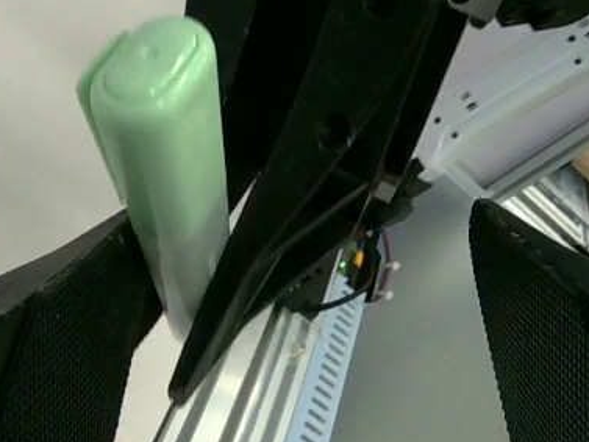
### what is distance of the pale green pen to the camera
0.08 m

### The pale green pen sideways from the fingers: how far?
left: 0.02 m

